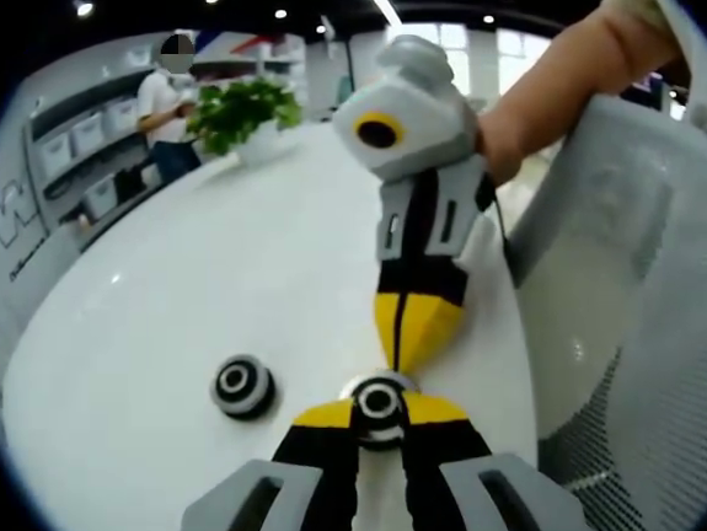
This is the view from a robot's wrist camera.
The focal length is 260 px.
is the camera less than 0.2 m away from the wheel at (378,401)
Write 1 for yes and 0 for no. 1
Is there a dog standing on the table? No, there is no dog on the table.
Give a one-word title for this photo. Grippers
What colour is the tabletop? White
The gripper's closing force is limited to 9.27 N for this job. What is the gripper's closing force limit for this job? The closing force limit is 9.27 N.
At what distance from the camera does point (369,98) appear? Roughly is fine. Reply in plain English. From the lens, point (369,98) is about 0.12 m away.
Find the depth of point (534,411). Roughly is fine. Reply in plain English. The distance from the camera to point (534,411) comes out to 0.11 m.
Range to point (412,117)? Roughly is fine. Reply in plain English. From the lens, point (412,117) is about 0.12 m away.
